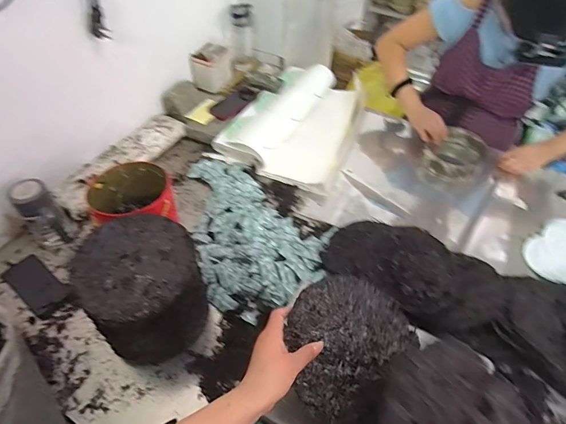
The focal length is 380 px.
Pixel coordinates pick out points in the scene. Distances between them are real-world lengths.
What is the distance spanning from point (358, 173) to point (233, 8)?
0.66 meters

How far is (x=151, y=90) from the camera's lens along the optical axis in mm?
1081

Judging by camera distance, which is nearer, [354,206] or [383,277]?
[383,277]

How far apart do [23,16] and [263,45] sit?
0.75 m

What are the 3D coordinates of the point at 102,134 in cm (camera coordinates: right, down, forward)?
(-47.6, -20.3, 99.2)

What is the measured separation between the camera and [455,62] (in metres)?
1.07

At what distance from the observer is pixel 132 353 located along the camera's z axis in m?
0.70

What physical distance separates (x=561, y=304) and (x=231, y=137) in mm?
873

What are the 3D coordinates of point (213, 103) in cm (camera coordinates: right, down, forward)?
(-21.7, -33.8, 117.6)

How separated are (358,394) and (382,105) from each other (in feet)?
4.45

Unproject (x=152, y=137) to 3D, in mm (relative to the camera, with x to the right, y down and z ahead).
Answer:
(-376, -215, 1082)

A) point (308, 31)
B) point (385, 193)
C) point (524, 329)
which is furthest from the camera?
point (308, 31)

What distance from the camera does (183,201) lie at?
0.98 meters

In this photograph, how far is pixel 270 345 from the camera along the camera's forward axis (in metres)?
0.47

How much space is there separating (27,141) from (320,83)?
85.7 centimetres

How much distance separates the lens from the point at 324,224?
955mm

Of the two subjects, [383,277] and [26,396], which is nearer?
[26,396]

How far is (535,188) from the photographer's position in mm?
1130

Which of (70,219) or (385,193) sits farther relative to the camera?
(385,193)

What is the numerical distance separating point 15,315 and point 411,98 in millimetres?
1139

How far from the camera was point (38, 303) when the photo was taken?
78.6cm

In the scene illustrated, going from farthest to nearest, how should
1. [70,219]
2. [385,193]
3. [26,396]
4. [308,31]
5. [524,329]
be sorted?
[308,31]
[385,193]
[70,219]
[524,329]
[26,396]

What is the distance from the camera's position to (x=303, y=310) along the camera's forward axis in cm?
51.2
